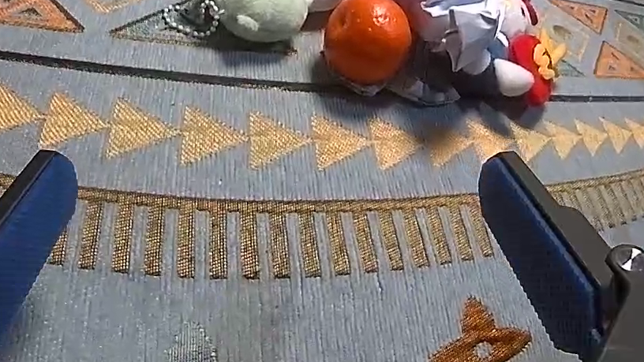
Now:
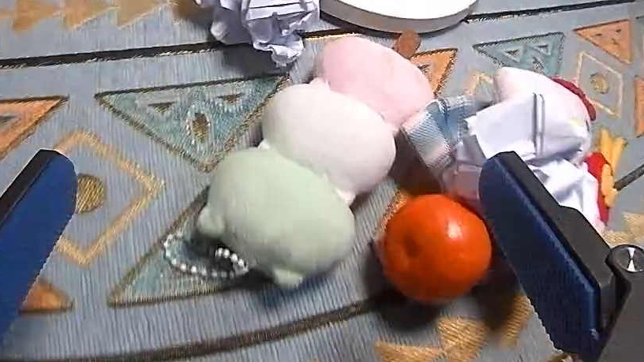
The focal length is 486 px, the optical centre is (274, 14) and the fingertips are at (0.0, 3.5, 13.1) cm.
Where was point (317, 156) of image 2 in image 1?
out of view
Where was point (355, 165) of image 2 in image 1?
out of view
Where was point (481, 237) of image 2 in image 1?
[403, 25]
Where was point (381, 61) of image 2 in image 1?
out of view
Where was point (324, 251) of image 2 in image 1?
[278, 6]
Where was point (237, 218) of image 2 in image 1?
out of view
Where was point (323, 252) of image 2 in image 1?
[277, 7]
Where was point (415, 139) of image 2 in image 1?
out of view
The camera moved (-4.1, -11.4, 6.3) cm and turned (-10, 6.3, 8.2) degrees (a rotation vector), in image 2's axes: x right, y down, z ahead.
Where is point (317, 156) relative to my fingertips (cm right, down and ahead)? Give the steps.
Same point in image 1: out of view, so can't triangulate
Estimated depth ≈ 16.8 cm
Right of the camera ≈ 1.6 cm
Down from the camera ≈ 5.1 cm
From the fingertips = (right, down, depth) − fingertips = (1.6, 5.1, 16.8) − (0.0, 3.5, 13.1) = (1.6, 1.6, 3.7) cm
Between the fingers? no
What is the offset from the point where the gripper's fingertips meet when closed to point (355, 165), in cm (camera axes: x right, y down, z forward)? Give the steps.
Same point in image 1: out of view, so can't triangulate
Estimated depth ≈ 16.9 cm
Right of the camera ≈ 2.9 cm
Down from the camera ≈ 5.5 cm
From the fingertips = (right, down, depth) − fingertips = (2.9, 5.5, 16.9) − (0.0, 3.5, 13.1) = (2.9, 2.0, 3.8) cm
Between the fingers? no
